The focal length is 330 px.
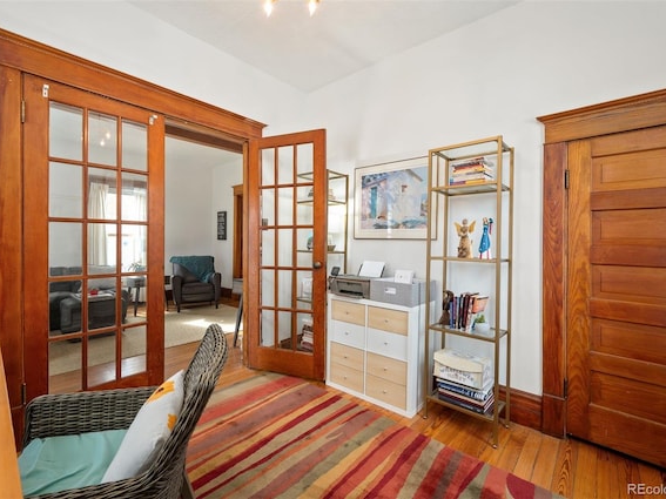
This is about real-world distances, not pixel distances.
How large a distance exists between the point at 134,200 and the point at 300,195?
1.32 m

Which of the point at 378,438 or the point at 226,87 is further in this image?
the point at 226,87

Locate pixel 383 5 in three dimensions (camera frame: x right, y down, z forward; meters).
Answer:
(0.35, -1.72, 2.33)

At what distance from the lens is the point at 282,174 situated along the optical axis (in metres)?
3.09

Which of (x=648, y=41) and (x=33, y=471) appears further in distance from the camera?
(x=648, y=41)

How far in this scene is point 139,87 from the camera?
2.40 m

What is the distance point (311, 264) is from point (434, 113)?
5.31 feet

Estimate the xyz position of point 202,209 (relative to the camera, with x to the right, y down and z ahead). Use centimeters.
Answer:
(-278, -85, 697)

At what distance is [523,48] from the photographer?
7.44ft

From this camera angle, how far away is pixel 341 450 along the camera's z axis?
194 centimetres

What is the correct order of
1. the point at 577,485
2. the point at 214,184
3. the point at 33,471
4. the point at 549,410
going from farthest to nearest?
1. the point at 214,184
2. the point at 549,410
3. the point at 577,485
4. the point at 33,471

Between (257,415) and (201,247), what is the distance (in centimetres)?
536

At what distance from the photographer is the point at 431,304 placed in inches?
102

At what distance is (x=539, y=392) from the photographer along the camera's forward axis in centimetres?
221

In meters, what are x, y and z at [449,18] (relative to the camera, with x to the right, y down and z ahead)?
(0.86, -1.71, 2.45)

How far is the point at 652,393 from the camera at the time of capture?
1.86 metres

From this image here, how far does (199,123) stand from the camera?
2766 mm

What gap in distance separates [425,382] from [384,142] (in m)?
2.01

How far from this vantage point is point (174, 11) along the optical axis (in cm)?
241

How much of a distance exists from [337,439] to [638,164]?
2.37m

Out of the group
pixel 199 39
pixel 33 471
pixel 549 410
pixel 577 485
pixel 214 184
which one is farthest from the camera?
pixel 214 184

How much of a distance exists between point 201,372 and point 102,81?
88.2 inches

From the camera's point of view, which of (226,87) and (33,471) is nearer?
(33,471)
